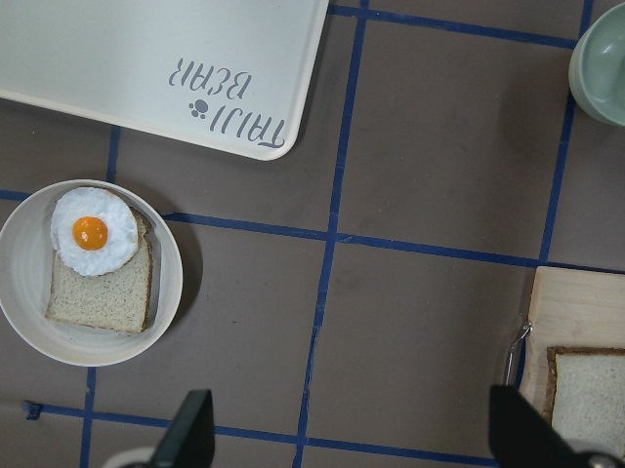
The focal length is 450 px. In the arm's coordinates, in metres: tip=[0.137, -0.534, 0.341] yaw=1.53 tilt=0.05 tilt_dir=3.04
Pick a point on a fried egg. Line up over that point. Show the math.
Fried egg: pixel (94, 236)
Going straight down, the gripper lands at: (325, 272)
Offset right in the image: about -0.239 m
Offset up in the image: about 0.045 m
Image right, in the arm's axes = (cos(yaw), sin(yaw)) = (cos(1.53), sin(1.53)) = (0.041, 0.999)
Image up, in the arm's axes = (-sin(yaw), cos(yaw)) = (-0.999, 0.041)
Move = offset right * image right + offset up * image up = -0.239 * (0.041, 0.999) + 0.045 * (-0.999, 0.041) = (-0.055, -0.237) m
Goal = tip + move = (0.137, -0.534) + (-0.055, -0.237) = (0.082, -0.771) m
Distance to move = sqrt((-0.055)^2 + (-0.237)^2) = 0.243 m
Lined up already (within 0.02 m)? 0.243 >= 0.02, so no
